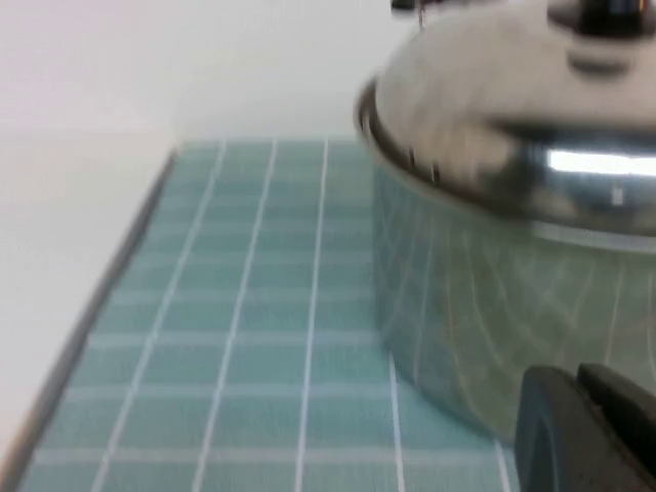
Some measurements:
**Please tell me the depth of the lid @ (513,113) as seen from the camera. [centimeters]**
24.8 centimeters.

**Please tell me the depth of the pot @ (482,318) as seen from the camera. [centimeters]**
28.3 centimeters.

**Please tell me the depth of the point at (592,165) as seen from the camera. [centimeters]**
22.6 centimeters.

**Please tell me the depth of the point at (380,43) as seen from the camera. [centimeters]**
58.8 centimeters.

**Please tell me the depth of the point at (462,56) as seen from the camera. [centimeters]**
28.4 centimeters.

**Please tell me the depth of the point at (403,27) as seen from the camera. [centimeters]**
57.7 centimeters.

